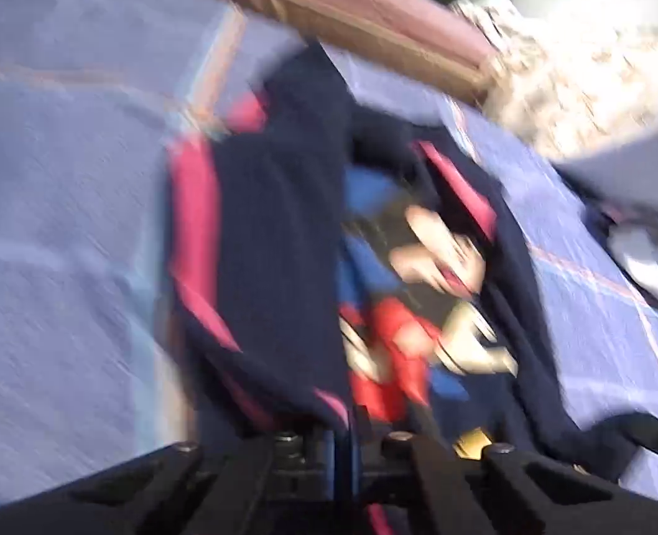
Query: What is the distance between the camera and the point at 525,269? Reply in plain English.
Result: The point at 525,269 sits about 13.2 in away.
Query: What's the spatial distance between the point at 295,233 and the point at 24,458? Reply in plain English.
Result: 6.1 in or so.
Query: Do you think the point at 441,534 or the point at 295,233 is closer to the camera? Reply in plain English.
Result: the point at 441,534
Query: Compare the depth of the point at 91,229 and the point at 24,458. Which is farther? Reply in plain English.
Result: That would be the point at 91,229.
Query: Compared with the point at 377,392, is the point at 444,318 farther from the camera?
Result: Yes
